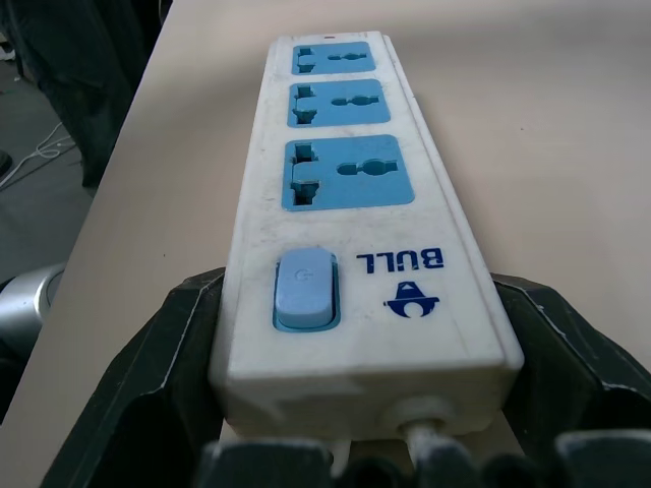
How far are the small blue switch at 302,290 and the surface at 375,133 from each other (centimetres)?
approximately 6.1 centimeters
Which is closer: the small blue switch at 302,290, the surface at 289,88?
the small blue switch at 302,290
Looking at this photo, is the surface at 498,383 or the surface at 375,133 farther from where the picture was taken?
the surface at 375,133
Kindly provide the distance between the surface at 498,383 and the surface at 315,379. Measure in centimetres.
approximately 3.1 centimeters
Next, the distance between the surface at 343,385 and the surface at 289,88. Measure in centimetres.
approximately 10.6 centimeters
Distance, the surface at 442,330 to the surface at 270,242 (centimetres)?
approximately 3.8 centimeters
